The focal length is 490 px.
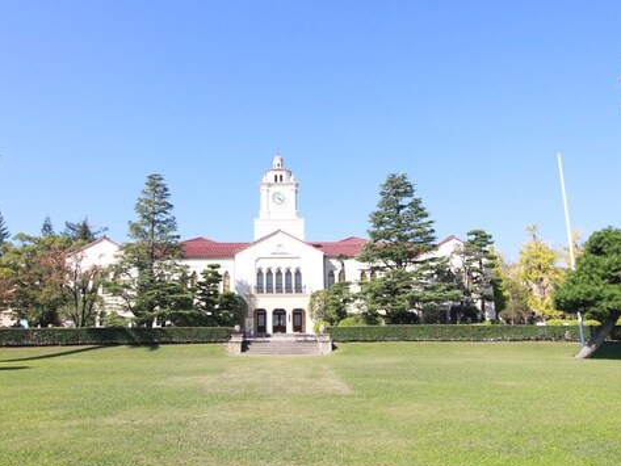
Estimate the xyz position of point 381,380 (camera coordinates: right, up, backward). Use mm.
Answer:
(2148, -4510, -14895)

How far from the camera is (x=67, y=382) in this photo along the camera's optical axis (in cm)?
1440

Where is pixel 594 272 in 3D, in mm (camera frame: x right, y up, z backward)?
(13460, -1927, -23891)

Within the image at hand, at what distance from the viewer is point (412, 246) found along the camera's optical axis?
38508 millimetres

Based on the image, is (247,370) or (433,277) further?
(433,277)

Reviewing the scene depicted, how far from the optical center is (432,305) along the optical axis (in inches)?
1468

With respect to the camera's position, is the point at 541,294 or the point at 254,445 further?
the point at 541,294

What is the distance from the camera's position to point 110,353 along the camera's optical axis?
27.4 metres

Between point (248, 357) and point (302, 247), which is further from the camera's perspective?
point (302, 247)

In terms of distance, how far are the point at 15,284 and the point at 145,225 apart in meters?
10.7

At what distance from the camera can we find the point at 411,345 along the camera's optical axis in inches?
1220

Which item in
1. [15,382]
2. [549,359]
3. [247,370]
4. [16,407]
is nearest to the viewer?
[16,407]

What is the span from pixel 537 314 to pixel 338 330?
79.1 ft

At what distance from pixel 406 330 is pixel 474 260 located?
36.1ft

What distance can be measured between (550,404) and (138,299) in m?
29.1

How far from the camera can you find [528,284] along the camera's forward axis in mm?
43832

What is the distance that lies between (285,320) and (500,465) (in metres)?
38.4

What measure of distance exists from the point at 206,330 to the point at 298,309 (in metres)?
12.4

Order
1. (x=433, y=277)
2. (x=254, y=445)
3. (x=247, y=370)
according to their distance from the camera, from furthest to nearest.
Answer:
(x=433, y=277), (x=247, y=370), (x=254, y=445)

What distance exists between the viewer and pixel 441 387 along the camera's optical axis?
1275 centimetres

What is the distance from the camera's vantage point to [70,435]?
7.25 m

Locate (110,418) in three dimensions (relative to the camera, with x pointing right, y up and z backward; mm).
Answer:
(-3625, -3371, -8618)

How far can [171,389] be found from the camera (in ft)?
41.8
